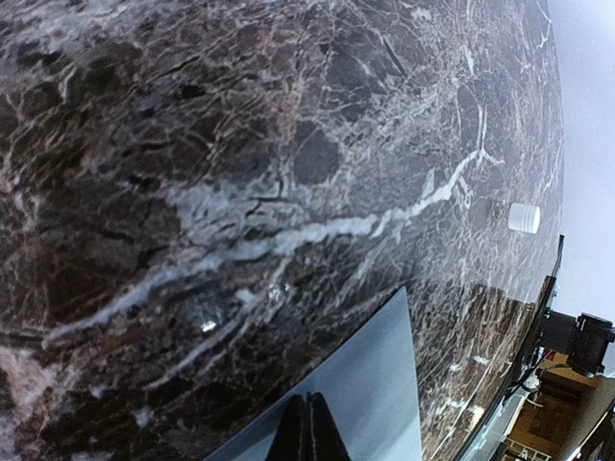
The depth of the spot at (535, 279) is 33.5 cm.
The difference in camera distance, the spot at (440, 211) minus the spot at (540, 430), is -367.7 cm.
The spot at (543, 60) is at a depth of 25.7 cm.
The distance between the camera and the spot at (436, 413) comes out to 18.8 cm.
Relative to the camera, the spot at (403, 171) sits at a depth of 10.8 cm.
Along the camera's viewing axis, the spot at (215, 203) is 6.8 cm out.
